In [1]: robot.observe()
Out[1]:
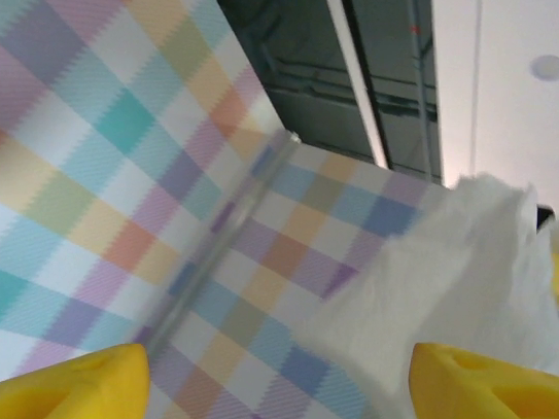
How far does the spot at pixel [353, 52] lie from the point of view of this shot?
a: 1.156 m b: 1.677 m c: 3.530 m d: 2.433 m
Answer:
d
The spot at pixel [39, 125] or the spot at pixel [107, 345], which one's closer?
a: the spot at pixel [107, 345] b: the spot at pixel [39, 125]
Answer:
b
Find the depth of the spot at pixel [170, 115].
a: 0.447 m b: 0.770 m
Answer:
b
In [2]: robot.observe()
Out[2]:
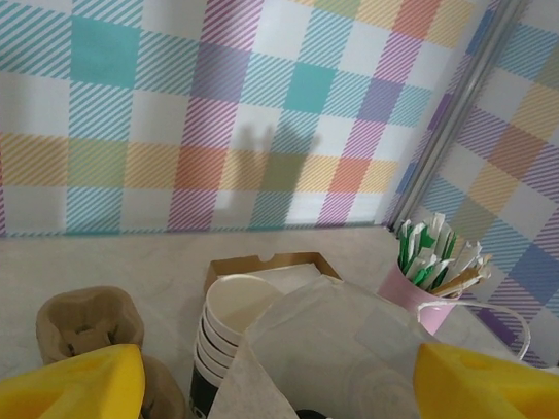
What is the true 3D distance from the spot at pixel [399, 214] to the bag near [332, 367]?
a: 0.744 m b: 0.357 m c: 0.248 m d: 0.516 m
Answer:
a
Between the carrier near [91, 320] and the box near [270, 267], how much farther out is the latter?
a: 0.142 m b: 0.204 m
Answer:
b
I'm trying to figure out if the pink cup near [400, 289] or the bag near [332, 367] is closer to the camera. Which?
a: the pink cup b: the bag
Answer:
b
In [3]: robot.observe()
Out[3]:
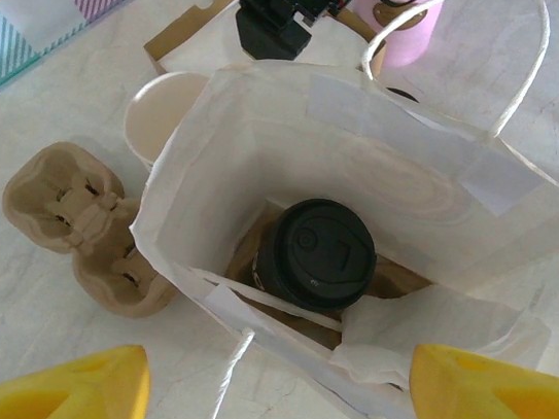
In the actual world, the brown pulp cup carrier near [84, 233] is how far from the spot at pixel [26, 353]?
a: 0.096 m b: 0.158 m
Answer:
b
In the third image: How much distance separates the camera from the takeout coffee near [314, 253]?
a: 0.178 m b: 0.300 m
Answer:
b
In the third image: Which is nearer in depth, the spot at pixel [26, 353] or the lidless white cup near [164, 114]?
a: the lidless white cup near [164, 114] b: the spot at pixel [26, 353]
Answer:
a
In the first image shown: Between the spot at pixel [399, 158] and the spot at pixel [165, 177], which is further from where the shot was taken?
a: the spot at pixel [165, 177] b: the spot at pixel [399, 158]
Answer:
b
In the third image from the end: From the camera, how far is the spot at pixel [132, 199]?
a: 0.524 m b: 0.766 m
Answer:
b
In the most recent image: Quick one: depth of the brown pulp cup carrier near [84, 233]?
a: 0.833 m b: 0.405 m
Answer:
b
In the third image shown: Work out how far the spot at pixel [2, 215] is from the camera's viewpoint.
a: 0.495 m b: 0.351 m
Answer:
a
